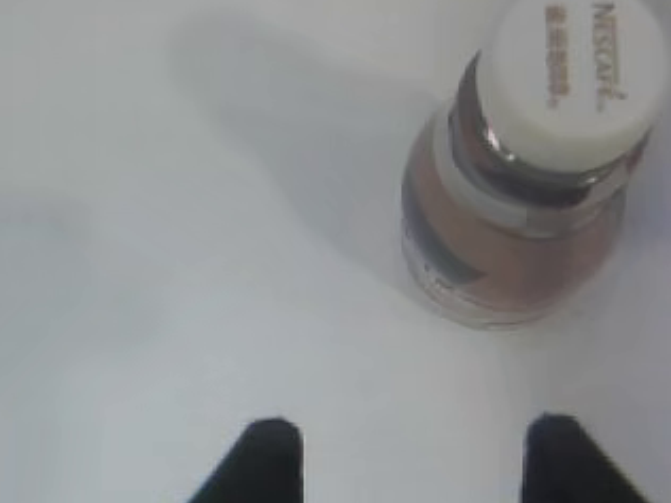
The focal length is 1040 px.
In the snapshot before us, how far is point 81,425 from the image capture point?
13.03 inches

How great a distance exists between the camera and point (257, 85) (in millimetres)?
349

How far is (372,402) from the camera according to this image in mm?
327

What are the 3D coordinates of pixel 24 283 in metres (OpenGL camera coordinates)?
(-0.099, -0.010, -0.341)

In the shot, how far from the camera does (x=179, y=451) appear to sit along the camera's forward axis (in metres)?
0.328

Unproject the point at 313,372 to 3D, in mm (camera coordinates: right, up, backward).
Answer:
(-7, -38, -330)

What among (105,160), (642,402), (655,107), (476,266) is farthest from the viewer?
(105,160)

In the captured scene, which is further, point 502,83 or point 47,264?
point 47,264

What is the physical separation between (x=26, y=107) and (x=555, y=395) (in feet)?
0.644

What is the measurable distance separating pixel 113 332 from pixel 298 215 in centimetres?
6.9

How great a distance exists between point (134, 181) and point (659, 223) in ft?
0.560

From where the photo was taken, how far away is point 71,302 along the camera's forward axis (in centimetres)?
33.9

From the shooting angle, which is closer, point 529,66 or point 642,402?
point 529,66

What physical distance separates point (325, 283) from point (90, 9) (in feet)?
0.407

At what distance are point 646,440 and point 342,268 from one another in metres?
0.108

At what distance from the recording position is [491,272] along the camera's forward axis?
24.6 cm

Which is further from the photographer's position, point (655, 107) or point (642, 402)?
point (642, 402)

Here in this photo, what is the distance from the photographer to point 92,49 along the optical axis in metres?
0.355

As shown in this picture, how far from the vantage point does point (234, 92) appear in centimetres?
34.9

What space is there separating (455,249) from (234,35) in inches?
5.70

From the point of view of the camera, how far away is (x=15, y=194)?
347 millimetres

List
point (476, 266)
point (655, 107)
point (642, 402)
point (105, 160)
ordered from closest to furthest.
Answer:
point (655, 107), point (476, 266), point (642, 402), point (105, 160)

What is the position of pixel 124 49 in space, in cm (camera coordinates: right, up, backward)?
(-7.1, 6.8, -35.4)
